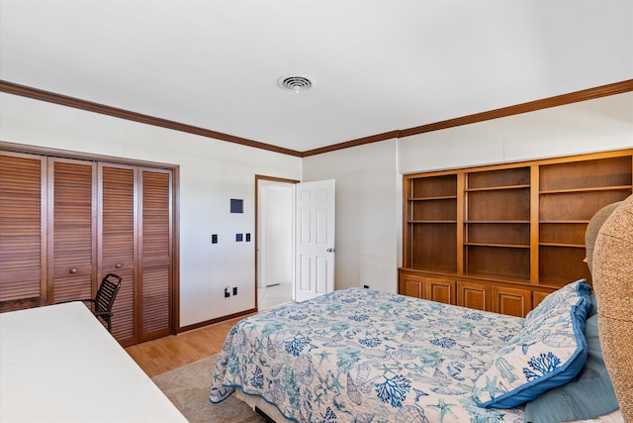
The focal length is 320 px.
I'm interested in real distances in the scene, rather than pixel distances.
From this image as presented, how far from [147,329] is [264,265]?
116 inches

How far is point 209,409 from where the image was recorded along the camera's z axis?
2256 mm

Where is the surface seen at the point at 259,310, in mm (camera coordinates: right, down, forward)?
(-850, 1479, 4719)

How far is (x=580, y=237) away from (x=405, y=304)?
197 cm

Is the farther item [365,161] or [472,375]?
[365,161]

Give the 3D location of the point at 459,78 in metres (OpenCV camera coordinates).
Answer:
(1.17, -1.08, 2.58)

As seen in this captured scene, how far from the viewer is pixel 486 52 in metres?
2.17

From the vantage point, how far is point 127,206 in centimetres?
336

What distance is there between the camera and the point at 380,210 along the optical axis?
4.25 metres

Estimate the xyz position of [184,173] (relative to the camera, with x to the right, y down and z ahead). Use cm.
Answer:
(-158, -45, 378)

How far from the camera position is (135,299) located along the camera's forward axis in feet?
11.2

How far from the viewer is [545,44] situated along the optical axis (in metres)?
2.07

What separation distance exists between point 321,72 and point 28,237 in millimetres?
2920

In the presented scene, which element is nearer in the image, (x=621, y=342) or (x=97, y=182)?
(x=621, y=342)

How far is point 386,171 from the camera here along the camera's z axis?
13.8ft

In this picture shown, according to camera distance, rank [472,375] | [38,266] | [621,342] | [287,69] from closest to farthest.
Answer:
[621,342] → [472,375] → [287,69] → [38,266]

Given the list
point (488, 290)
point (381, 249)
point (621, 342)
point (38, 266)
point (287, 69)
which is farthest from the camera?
point (381, 249)

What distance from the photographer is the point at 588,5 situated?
1710 mm

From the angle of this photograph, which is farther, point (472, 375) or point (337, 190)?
point (337, 190)

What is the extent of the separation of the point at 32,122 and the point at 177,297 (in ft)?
7.24

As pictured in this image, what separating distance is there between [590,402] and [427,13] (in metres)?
1.92

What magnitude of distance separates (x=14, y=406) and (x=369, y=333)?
5.40 ft

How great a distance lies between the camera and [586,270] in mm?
3070
